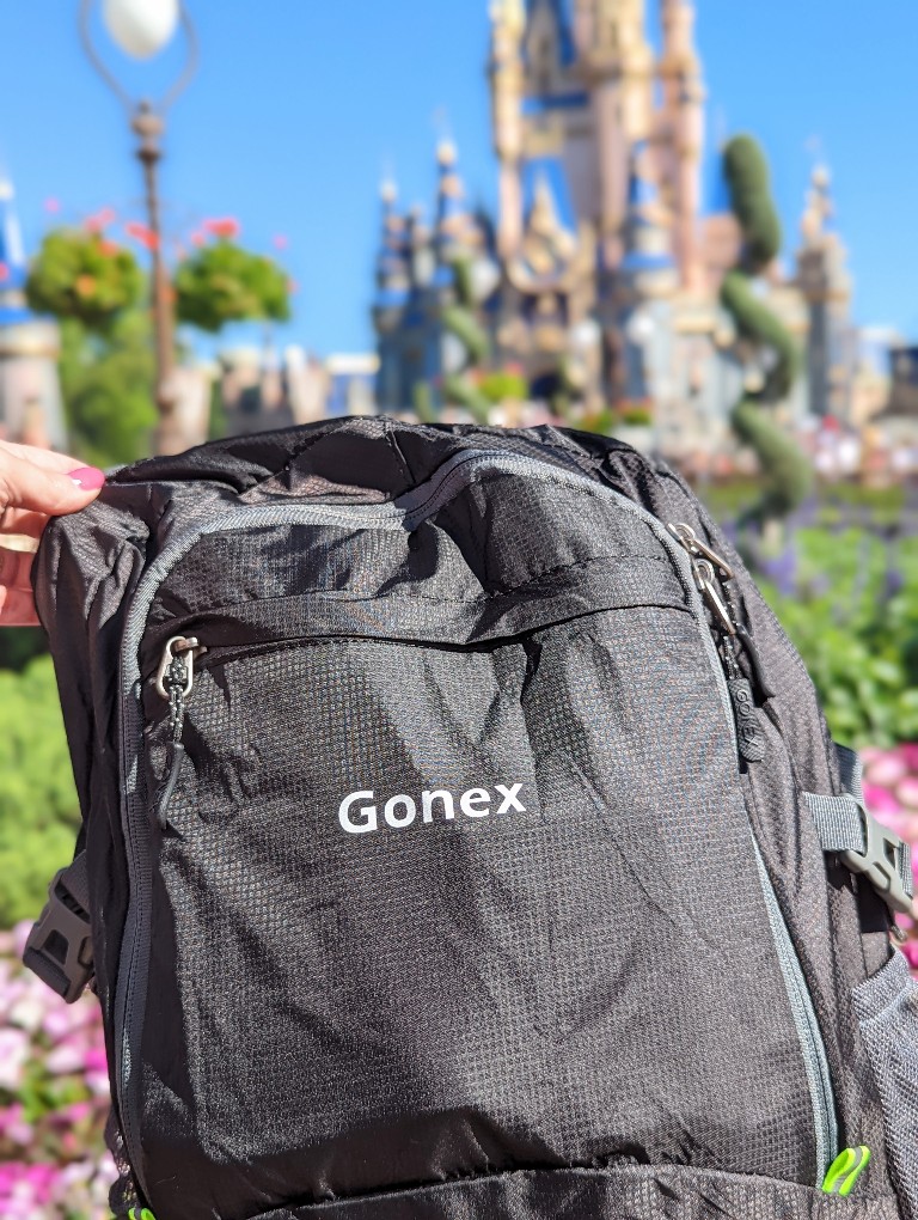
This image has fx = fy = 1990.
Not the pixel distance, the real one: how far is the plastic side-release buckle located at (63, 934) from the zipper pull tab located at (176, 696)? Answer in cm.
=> It comes to 11.4 centimetres.
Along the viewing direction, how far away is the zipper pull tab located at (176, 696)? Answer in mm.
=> Approximately 727 millimetres.
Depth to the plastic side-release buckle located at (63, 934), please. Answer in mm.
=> Close to 769 millimetres.
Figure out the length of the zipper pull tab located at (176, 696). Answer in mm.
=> 71 millimetres, roughly.
